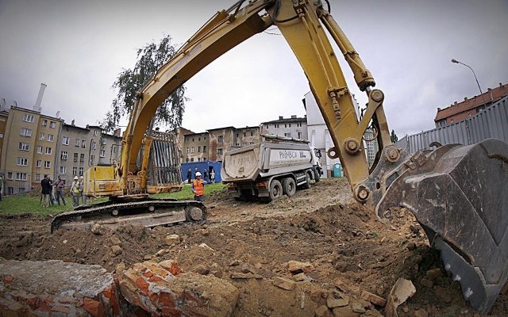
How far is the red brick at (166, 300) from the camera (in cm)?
261.3
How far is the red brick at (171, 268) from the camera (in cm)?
322.1
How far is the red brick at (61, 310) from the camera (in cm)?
254.8
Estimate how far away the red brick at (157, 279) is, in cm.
280.3
